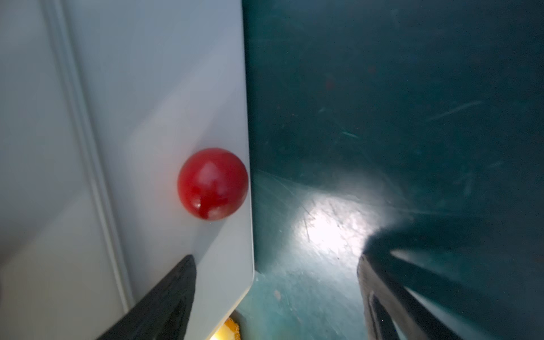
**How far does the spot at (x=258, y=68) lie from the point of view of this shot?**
About 11 cm

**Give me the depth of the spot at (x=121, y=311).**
About 7 cm

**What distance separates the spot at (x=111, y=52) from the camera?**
About 6 cm

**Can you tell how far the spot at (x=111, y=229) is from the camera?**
About 7 cm

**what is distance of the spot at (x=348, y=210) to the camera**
About 9 cm

